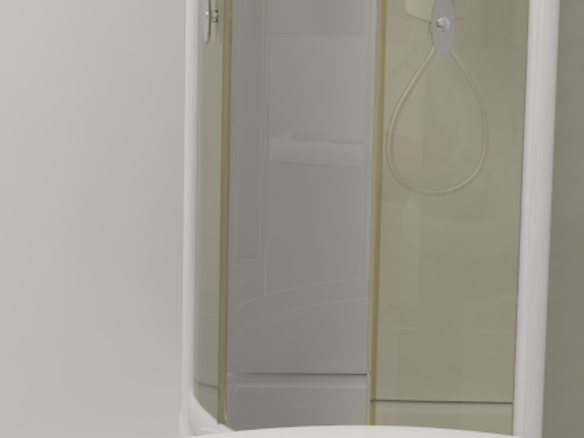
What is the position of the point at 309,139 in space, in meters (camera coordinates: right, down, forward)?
(0.04, -0.19, 2.97)

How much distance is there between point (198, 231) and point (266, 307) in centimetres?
50

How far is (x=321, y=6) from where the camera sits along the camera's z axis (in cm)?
292

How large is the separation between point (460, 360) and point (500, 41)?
57 cm

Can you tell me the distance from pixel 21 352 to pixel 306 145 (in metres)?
0.87

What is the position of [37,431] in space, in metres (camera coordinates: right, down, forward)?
(-0.62, 0.52, 3.15)

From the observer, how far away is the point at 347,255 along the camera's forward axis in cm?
301

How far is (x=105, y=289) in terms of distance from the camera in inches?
121

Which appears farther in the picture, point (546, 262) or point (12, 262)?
point (12, 262)

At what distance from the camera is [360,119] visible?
2.95m

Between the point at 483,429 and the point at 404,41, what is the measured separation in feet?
2.30

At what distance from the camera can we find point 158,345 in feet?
10.2

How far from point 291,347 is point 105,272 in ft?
1.61

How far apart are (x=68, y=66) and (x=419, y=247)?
4.03 ft

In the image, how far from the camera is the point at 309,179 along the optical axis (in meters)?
2.98

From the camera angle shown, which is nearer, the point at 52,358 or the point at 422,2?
the point at 422,2

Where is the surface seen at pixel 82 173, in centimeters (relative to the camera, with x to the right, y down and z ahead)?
(-50, -11, 303)

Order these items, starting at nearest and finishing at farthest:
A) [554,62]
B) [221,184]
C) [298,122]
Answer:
1. [554,62]
2. [221,184]
3. [298,122]

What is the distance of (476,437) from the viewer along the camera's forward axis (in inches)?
54.5

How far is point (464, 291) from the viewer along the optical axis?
6.96 feet

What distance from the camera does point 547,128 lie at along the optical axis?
204cm

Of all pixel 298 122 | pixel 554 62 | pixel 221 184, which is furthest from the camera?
pixel 298 122

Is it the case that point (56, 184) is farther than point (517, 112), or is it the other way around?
point (56, 184)
